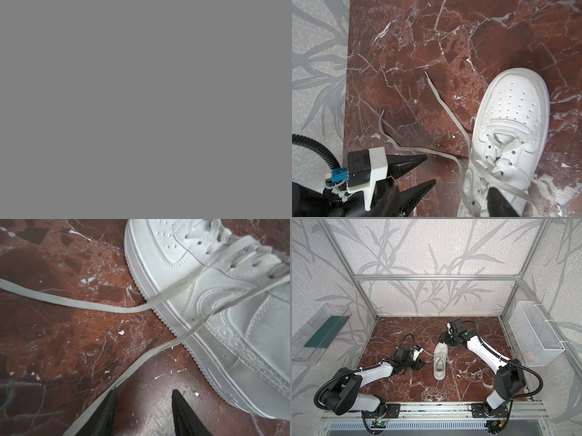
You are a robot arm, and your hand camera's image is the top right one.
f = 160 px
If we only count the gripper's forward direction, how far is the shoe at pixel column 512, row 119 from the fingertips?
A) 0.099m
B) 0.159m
A

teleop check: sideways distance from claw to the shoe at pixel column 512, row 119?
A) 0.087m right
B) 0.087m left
A

